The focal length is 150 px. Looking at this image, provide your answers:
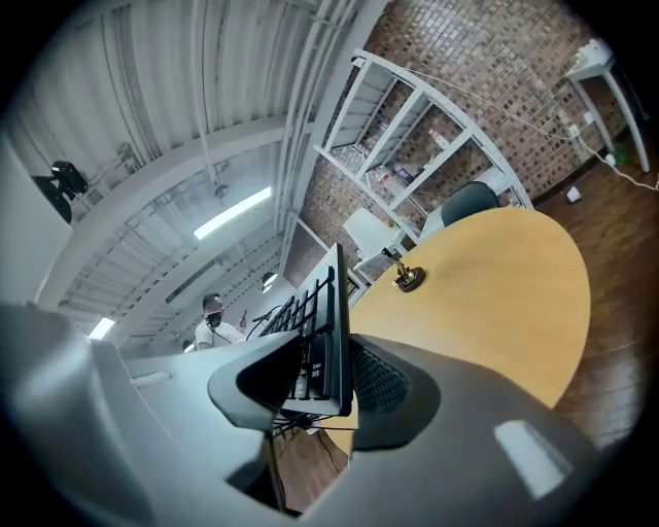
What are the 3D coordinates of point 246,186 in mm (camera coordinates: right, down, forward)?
(-1435, -1300, 2414)

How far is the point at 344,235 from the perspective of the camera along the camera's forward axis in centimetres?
304.8

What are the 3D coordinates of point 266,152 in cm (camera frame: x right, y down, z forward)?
(-99.6, -173.1, 211.7)

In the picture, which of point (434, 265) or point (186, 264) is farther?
point (186, 264)

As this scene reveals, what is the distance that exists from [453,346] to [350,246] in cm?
293.6

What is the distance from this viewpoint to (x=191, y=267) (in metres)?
2.38

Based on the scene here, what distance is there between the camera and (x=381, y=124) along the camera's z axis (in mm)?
1206

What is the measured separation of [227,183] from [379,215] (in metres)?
2.39

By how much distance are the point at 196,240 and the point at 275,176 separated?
6.314 feet

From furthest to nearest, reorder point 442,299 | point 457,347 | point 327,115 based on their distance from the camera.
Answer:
point 327,115 > point 442,299 > point 457,347

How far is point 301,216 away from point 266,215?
0.83 meters

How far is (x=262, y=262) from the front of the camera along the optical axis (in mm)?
5038

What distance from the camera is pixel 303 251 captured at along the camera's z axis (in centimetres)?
473.1

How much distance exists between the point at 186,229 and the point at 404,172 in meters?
3.03

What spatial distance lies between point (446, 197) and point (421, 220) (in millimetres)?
436

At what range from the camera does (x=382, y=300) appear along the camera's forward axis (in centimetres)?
75.8

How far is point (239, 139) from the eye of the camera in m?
1.28

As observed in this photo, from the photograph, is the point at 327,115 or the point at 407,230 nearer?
the point at 407,230

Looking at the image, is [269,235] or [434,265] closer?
[434,265]

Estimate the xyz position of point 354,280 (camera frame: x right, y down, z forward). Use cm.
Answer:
(61.1, 45.9, 358.6)

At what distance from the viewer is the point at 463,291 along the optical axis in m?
0.36

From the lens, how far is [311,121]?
5.869ft

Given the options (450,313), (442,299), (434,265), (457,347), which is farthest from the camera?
(434,265)
